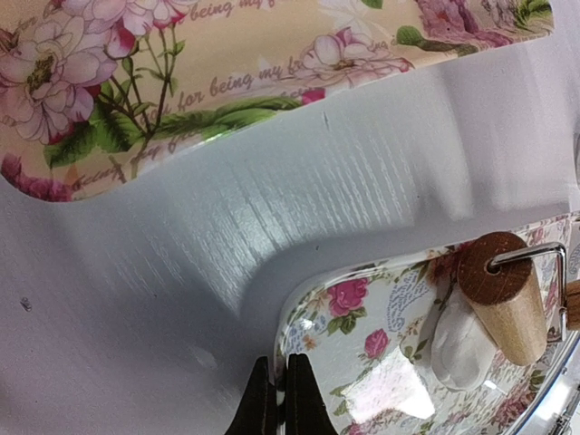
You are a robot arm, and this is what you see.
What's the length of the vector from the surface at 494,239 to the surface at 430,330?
roughly 4.9 cm

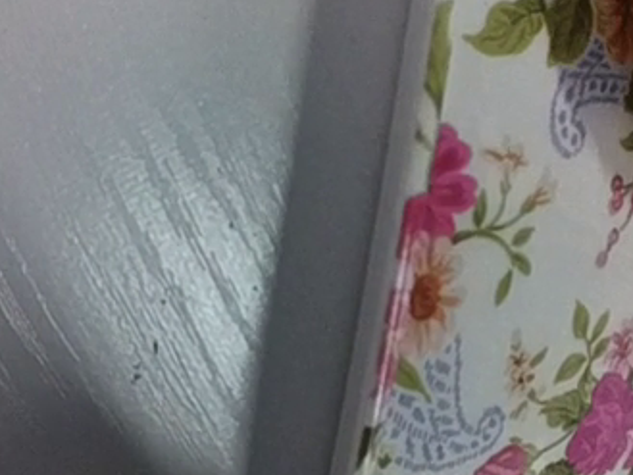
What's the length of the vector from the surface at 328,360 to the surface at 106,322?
roughly 3.1 cm

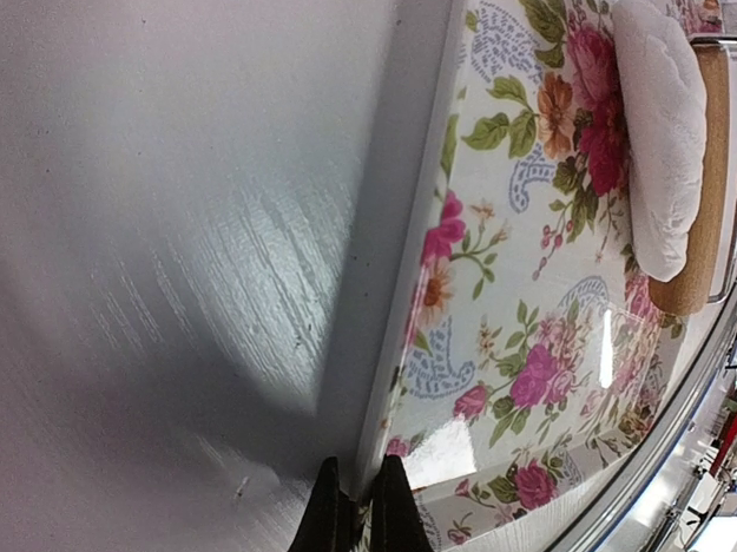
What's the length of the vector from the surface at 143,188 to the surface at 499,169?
roughly 8.0 cm

